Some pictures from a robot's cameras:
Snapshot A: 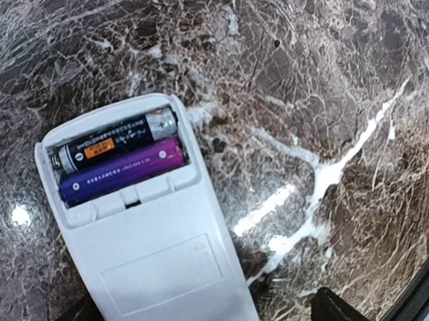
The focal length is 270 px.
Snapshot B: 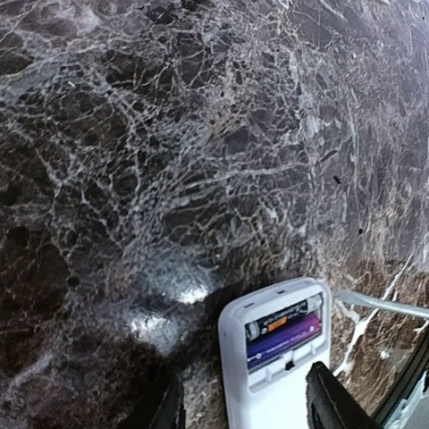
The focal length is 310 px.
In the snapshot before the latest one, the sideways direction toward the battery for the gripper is left.
